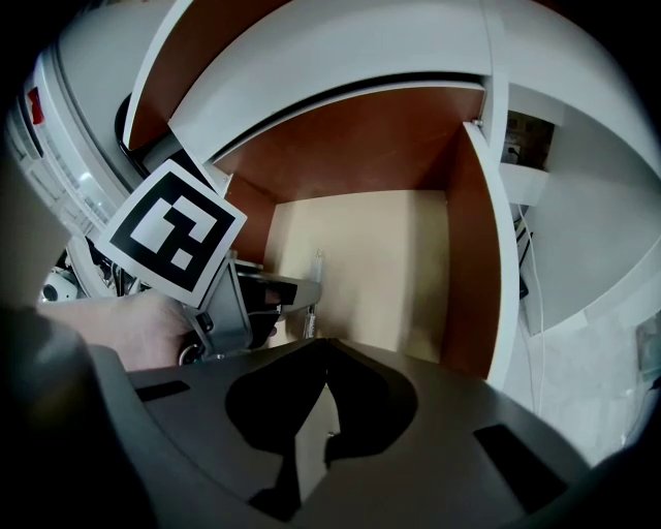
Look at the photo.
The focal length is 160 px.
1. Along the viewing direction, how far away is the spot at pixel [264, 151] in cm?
14.3
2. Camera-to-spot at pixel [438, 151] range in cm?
11.6
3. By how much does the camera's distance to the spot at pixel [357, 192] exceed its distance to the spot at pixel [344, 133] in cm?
8.7
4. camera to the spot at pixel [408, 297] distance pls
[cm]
16.3
